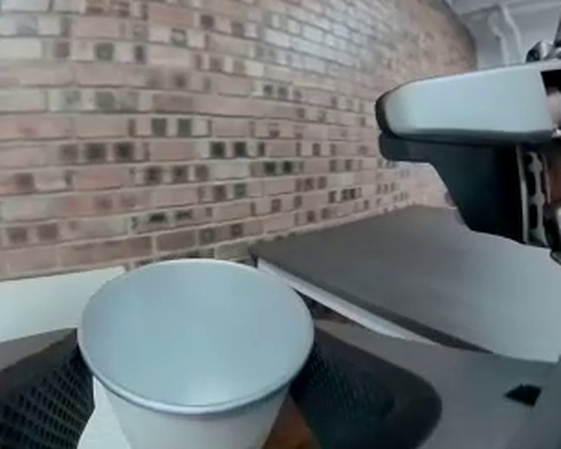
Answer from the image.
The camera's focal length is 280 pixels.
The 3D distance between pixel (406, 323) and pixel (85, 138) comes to 75.3 cm.
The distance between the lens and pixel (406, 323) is 51.2 cm.
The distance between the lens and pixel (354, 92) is 111.1 cm.
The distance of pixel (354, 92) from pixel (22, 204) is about 122.4 cm.
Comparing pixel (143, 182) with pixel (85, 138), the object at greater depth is pixel (143, 182).
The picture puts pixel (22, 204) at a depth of 42.0 cm.
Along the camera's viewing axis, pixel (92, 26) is 42.7 cm out.
